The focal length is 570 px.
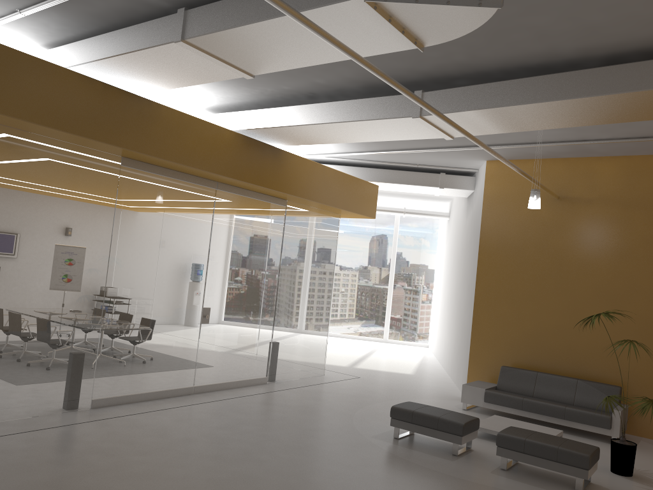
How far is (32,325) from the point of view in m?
6.59

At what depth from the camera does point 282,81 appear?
748 centimetres

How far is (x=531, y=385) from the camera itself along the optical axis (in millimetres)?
9464

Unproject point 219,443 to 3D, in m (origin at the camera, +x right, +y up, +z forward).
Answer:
(-1.21, -2.24, 6.40)

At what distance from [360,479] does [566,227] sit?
6.23m

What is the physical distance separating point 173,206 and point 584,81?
18.1 ft

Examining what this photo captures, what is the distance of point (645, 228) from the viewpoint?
9127 mm

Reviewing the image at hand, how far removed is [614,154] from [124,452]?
8.57 m

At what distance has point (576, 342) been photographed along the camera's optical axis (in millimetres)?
9551

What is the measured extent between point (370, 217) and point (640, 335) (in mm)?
5289

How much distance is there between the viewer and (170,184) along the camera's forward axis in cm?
810

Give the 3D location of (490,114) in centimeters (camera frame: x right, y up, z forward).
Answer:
(187, 149, 648)

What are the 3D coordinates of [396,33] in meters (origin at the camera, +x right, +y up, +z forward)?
(0.60, 1.79, 4.80)

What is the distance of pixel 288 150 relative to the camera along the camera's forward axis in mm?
11333

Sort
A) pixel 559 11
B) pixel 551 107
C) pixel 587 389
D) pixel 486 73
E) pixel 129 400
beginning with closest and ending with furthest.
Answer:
pixel 559 11 → pixel 551 107 → pixel 486 73 → pixel 129 400 → pixel 587 389

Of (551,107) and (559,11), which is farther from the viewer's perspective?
(551,107)

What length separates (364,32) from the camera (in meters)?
4.85

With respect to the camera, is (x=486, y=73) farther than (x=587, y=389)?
No

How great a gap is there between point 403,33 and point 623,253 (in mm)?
6510

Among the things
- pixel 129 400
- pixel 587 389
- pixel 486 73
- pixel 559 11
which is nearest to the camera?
pixel 559 11

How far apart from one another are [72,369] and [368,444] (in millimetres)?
3784

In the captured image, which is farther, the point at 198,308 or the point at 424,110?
the point at 198,308

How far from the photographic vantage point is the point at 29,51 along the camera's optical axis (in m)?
7.14
